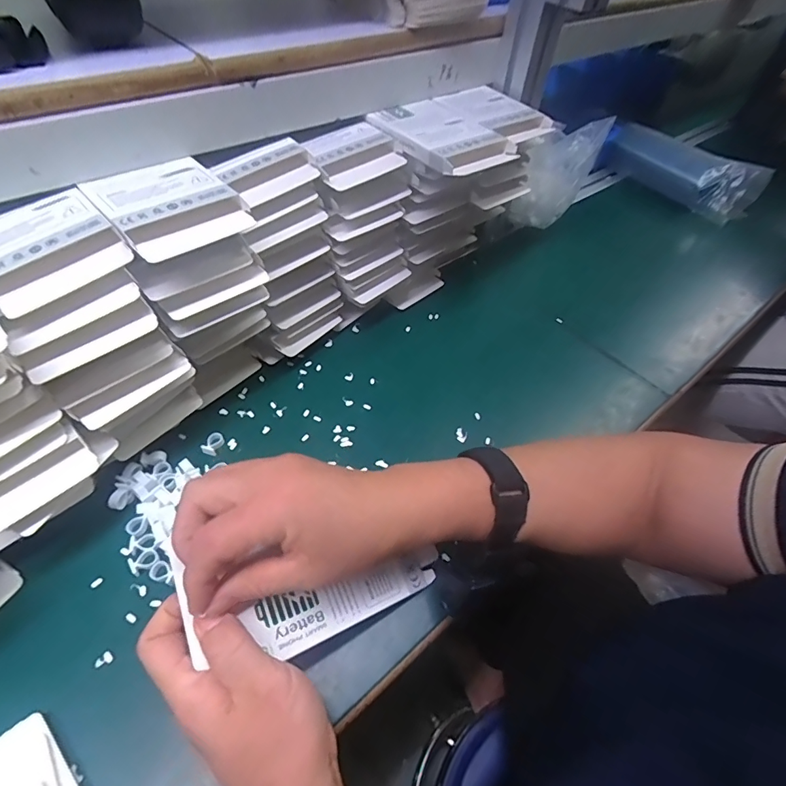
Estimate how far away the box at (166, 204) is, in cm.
29.3
